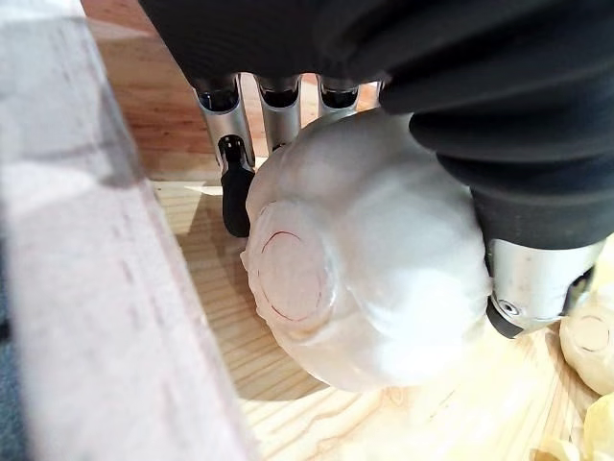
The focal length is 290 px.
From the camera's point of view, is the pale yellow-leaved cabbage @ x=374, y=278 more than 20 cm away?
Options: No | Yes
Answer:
No
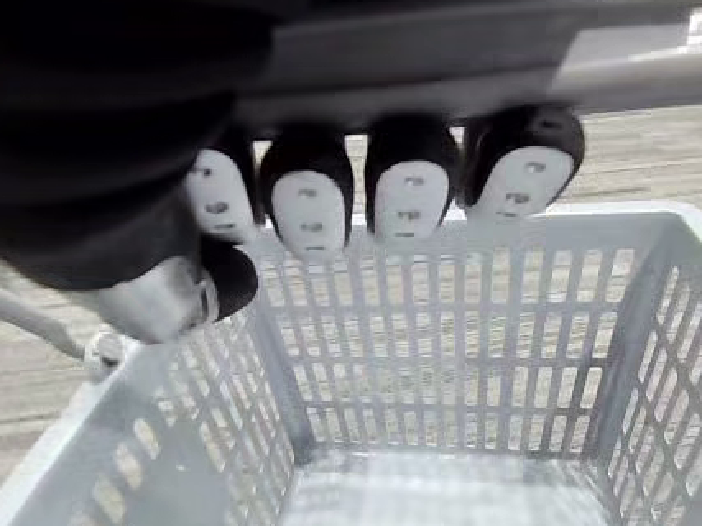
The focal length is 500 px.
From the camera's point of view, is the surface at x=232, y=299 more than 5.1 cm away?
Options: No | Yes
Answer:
Yes
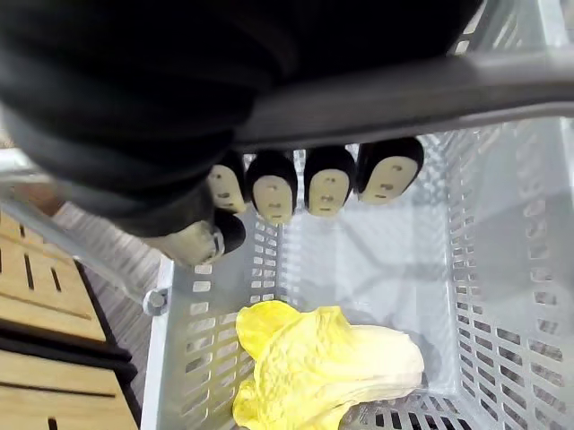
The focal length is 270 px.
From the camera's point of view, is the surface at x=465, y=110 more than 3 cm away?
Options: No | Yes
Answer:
Yes
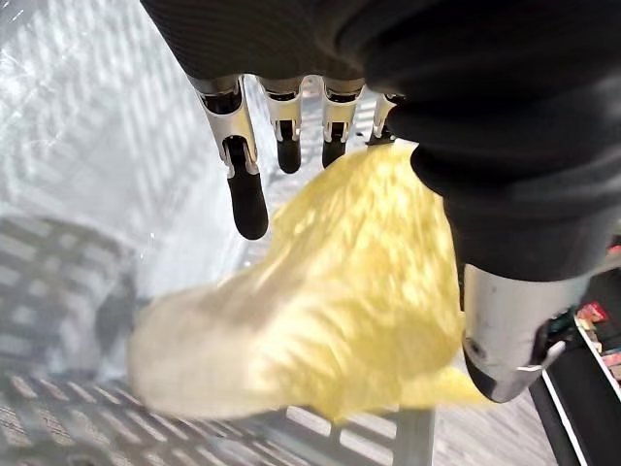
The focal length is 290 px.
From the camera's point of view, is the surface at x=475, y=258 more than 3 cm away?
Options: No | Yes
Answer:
Yes
